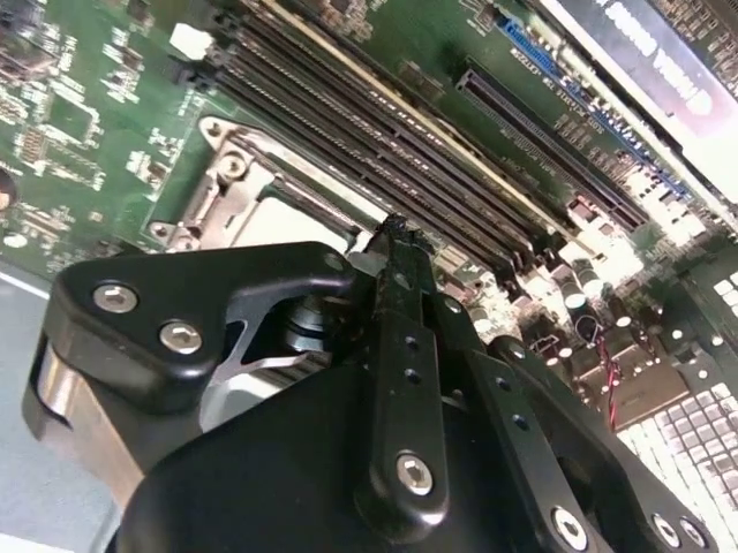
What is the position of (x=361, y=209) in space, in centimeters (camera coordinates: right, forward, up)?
(-0.2, 18.1, 2.6)

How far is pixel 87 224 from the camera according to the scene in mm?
196

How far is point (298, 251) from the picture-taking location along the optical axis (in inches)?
4.20

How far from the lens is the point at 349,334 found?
112 millimetres

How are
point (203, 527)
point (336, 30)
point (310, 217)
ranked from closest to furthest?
point (203, 527) → point (336, 30) → point (310, 217)

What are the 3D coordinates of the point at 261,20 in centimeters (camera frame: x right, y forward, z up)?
(-3.2, 13.9, 7.8)

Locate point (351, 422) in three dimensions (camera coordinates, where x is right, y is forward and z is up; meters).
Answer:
(-0.003, 0.075, -0.024)

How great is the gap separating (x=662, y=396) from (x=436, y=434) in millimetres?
171

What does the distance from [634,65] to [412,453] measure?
77 millimetres

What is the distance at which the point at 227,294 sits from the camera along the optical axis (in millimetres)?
84

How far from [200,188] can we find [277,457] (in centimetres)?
13.7

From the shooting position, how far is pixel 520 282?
185 millimetres

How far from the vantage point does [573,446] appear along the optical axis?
3.69 inches

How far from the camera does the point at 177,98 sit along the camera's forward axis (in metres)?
0.159

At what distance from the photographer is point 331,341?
0.359 feet

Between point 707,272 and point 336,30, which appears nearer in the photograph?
point 336,30

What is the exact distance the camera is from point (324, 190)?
0.176m

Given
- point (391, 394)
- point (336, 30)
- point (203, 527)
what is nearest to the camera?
point (203, 527)

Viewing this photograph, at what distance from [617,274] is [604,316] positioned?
0.023 m

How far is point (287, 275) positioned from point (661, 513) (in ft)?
0.268

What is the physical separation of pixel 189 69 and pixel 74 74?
5.2 centimetres

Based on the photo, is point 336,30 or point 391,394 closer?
point 391,394

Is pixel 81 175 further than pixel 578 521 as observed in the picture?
Yes
